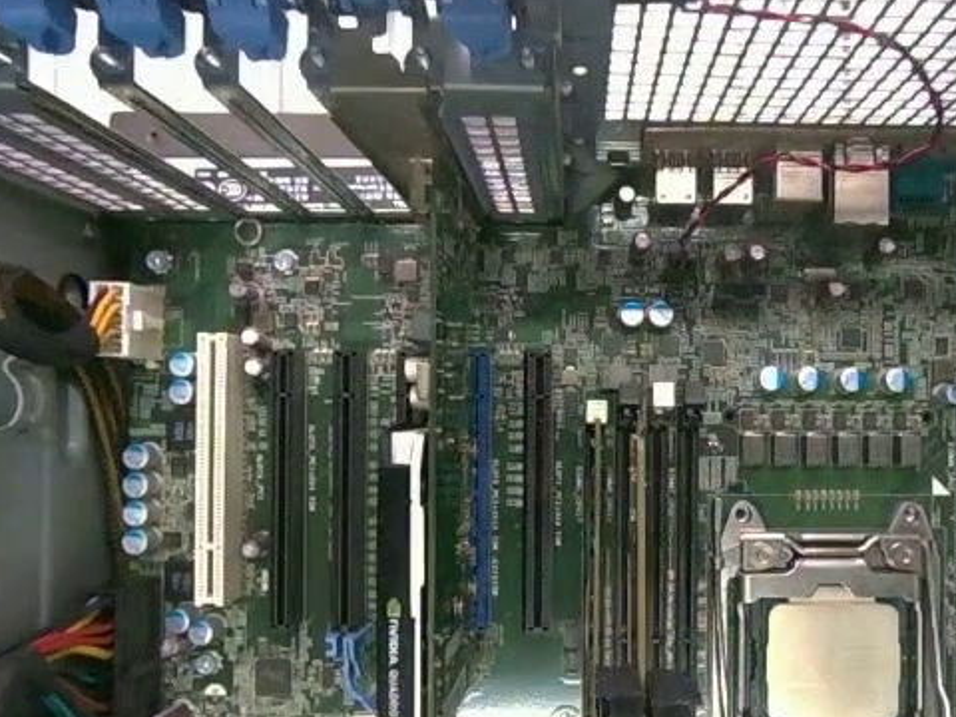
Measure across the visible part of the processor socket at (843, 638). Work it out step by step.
Physical size ≈ 7.4 cm
Edges: (716, 637), (941, 640)
Size in pixels = √((941 − 716)² + (640 − 637)²) = 225 px
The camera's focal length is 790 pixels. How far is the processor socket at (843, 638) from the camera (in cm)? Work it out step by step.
Distance from the camera = focal length × physical size ÷ size in pixels = 790 × 7.4 ÷ 225 = 26.0 cm
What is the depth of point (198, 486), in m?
0.242
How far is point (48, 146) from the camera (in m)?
0.185
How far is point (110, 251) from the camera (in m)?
0.254
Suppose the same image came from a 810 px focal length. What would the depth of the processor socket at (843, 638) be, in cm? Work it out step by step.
Distance from the camera = focal length × physical size ÷ size in pixels = 810 × 7.4 ÷ 225 = 26.6 cm
